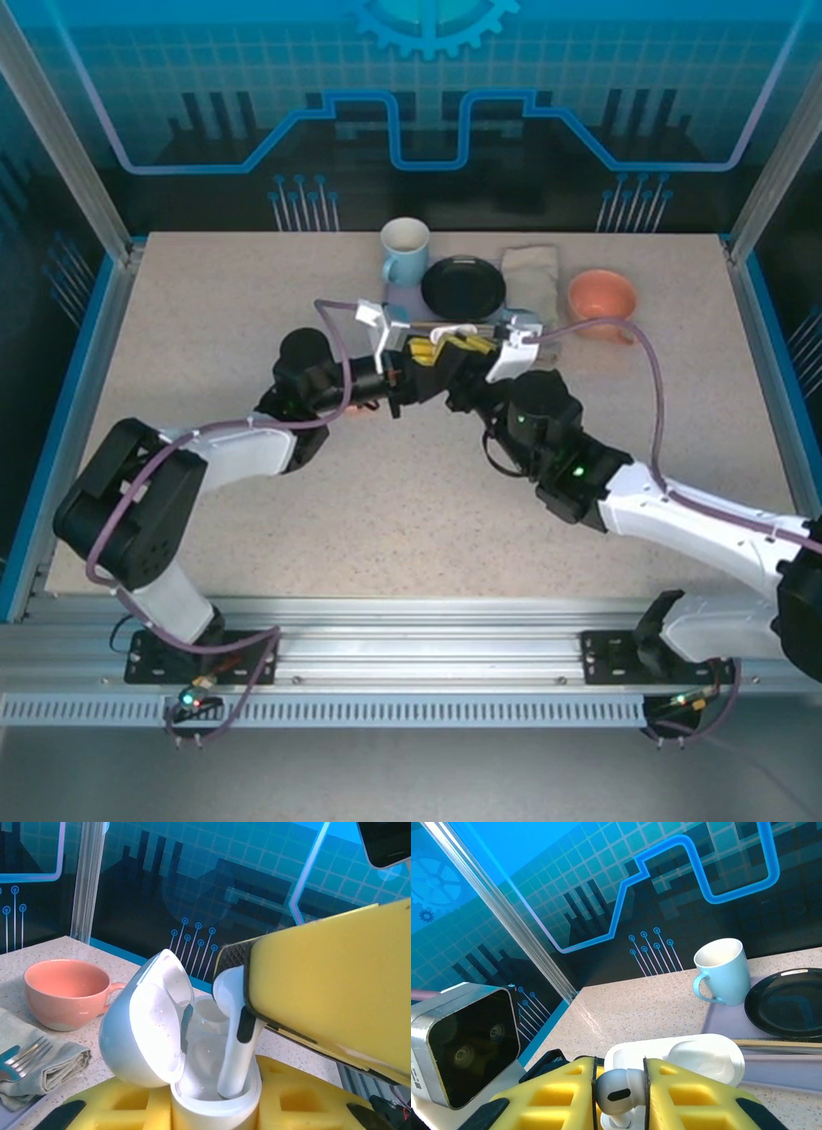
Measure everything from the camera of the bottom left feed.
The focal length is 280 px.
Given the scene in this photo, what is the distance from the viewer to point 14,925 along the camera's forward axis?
0.566 m

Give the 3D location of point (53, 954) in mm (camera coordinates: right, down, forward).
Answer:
(-335, -48, 609)

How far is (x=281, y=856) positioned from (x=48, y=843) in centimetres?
49.1

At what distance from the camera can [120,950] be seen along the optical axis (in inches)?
29.70

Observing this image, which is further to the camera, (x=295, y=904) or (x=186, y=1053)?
(x=295, y=904)

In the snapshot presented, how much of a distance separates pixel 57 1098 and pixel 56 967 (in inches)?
8.16

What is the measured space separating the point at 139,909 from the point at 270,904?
1.073 feet

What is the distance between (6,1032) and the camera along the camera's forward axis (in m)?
0.356

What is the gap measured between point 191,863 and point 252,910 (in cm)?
18.0

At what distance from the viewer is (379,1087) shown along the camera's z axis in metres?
0.514

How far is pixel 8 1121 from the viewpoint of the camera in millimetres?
283

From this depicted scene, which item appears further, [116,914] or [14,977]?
[116,914]

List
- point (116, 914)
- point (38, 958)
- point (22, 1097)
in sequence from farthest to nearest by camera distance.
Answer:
point (116, 914), point (38, 958), point (22, 1097)

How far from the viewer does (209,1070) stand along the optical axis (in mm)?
82

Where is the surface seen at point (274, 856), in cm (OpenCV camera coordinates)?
(15.1, -26.0, 58.8)

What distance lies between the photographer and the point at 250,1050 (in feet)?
0.205

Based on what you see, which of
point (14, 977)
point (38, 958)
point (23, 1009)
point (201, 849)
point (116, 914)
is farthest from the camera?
point (116, 914)

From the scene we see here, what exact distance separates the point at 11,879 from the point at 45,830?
123mm

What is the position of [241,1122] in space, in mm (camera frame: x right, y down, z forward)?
(9, 35, 66)

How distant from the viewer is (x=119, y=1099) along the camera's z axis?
7.5 cm

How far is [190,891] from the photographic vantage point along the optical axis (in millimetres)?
659

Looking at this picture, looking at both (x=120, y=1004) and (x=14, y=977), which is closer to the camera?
(x=120, y=1004)

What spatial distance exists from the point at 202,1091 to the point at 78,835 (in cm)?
72.8
